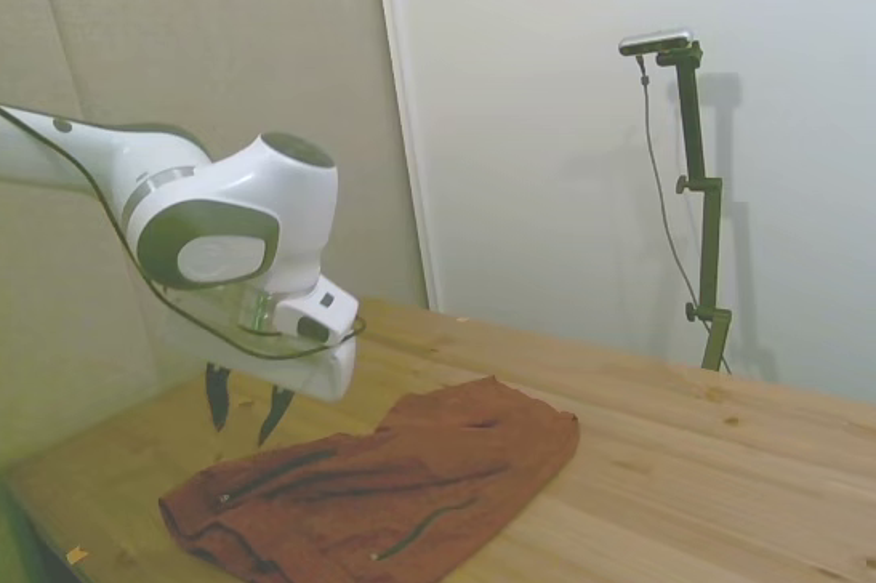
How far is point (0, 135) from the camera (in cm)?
47.6
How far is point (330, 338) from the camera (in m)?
0.606
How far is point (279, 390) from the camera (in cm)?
66.5
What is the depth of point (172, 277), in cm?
50.2
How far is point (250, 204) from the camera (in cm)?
52.7
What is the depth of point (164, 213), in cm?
48.9
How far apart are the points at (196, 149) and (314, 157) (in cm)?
12.1
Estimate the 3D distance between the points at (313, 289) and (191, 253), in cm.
14.2
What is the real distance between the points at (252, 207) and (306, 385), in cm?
21.6
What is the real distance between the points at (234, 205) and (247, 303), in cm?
11.6
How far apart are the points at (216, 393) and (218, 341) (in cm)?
7.3
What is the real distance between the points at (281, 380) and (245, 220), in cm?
21.1
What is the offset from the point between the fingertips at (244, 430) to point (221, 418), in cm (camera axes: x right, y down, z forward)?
-1.9, -1.8, -1.7
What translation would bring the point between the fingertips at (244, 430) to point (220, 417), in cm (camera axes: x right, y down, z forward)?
-2.1, -2.0, -1.7
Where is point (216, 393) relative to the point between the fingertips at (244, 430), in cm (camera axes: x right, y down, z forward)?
-1.9, -4.9, -3.0
